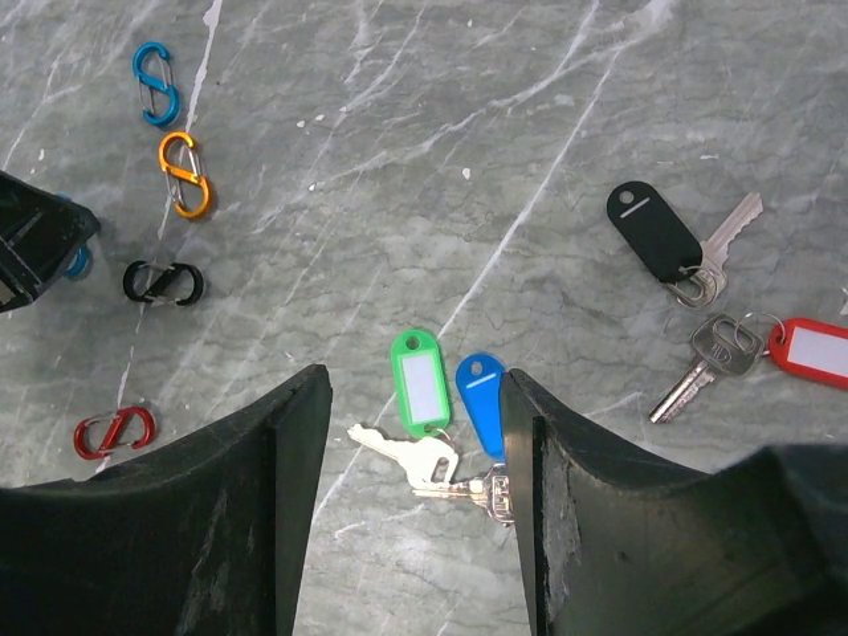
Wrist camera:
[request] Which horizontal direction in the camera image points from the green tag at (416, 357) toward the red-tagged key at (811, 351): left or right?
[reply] right
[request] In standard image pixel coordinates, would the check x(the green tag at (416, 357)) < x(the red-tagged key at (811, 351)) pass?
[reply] yes
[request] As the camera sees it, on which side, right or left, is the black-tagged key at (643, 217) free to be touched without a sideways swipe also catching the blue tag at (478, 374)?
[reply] right
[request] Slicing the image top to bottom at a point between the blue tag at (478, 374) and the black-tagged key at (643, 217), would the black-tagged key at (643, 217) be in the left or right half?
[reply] right
